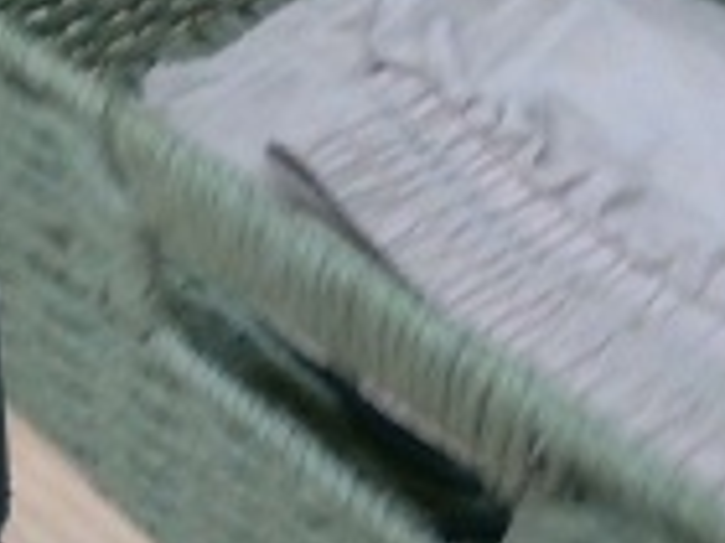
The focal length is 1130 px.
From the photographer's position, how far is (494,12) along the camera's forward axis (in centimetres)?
34.8

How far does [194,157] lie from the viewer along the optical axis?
17.1cm

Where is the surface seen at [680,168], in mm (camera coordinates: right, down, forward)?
(90, -29, 324)

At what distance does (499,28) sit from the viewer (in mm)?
347

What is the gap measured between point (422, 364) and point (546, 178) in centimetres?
14.5

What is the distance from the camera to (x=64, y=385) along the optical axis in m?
0.25

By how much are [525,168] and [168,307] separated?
0.386 feet

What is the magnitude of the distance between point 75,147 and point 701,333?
0.14 m

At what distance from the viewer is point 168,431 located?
0.731ft

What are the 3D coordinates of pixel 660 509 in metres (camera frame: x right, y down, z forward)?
(0.035, 0.028, 0.132)

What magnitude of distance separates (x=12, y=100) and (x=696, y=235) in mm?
174

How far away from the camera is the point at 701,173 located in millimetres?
322

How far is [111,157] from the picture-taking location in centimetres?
18.5

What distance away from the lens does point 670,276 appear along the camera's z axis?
10.51 inches

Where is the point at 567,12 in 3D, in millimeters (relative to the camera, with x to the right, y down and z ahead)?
(64, -82, 360)

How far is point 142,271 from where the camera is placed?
0.20 meters

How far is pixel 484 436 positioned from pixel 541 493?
0.034ft

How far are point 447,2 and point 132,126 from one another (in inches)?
7.20
